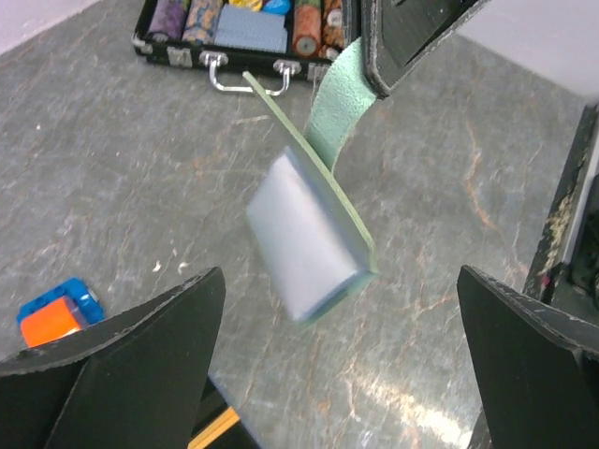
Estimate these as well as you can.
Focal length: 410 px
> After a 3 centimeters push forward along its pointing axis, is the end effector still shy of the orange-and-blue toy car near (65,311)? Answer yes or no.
yes
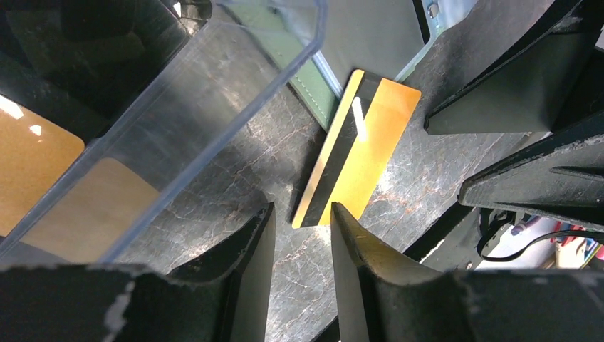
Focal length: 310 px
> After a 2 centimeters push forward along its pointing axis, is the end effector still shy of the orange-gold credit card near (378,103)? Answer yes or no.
yes
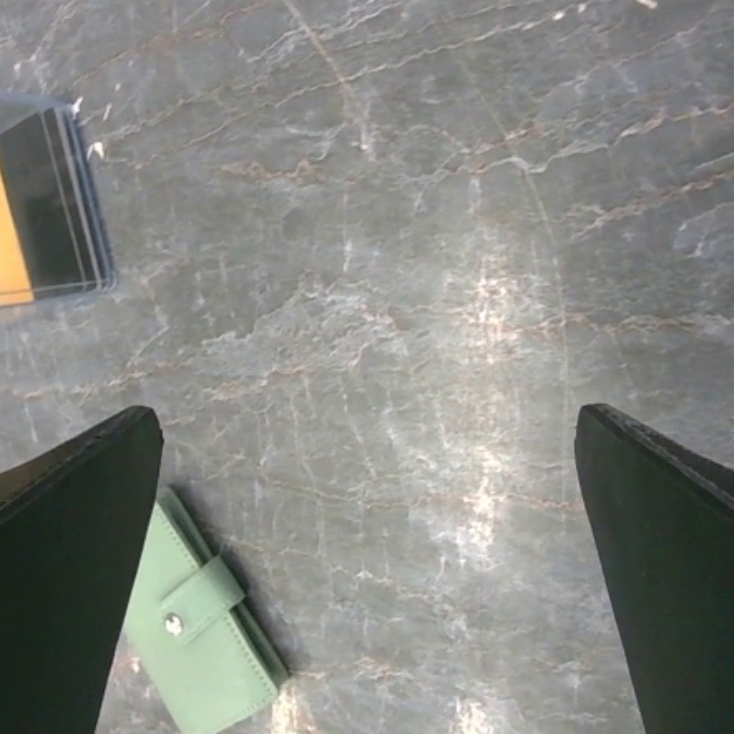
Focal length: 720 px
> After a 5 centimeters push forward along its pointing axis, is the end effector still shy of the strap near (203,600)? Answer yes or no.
no
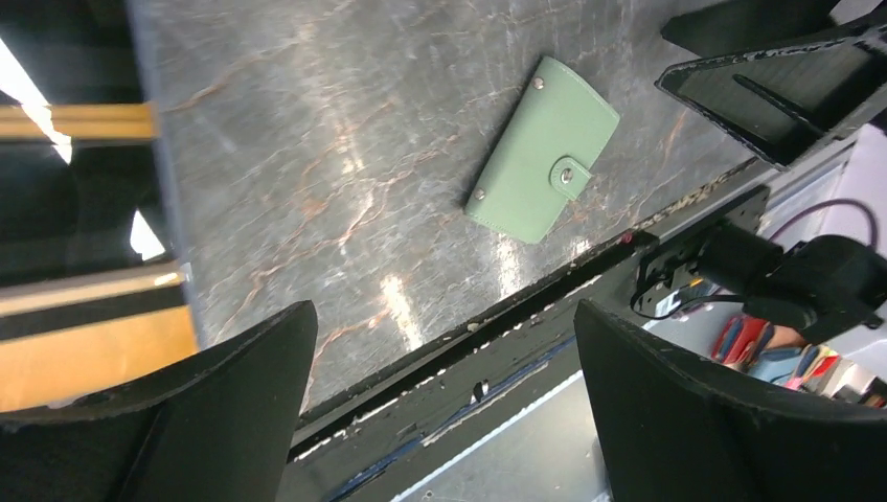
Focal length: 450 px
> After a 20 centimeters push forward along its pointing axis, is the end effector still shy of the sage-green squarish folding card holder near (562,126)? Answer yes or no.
no
